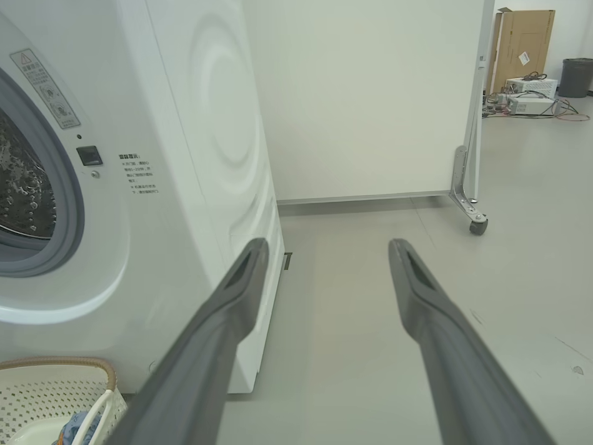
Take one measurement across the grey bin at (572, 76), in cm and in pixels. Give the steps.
Physical size ≈ 26.0 cm
Opposite edges: (561, 74), (592, 80)
Apparent size = √((592 − 561)² + (80 − 74)²) = 32 px
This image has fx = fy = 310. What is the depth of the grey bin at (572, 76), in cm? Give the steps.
Distance from the camera = focal length × physical size ÷ apparent size = 310 × 26.0 ÷ 32 = 251.9 cm
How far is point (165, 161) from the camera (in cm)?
32.0
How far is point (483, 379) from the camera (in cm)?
6.2
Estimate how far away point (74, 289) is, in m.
0.449
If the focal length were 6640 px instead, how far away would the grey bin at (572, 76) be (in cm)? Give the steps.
Distance from the camera = focal length × physical size ÷ apparent size = 6640 × 26.0 ÷ 32 = 5395.0 cm
